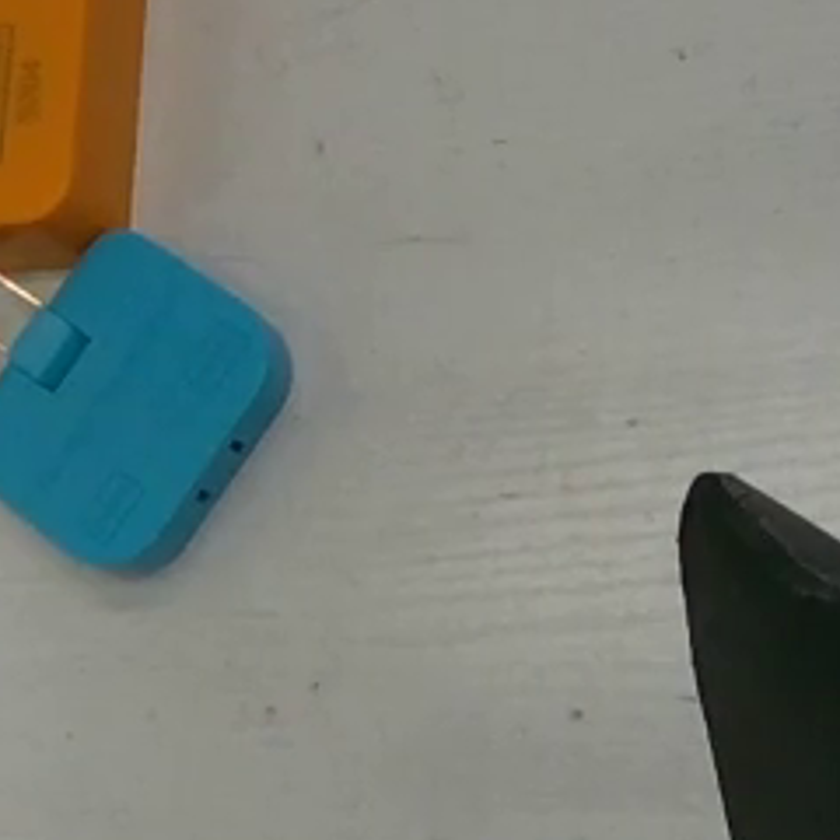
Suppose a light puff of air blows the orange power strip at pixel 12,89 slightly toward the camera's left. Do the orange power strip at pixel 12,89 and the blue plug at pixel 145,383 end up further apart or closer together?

further apart

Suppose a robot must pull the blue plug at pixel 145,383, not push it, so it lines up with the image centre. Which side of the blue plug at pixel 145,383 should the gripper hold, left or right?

right

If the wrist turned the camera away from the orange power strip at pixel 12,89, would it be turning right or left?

right

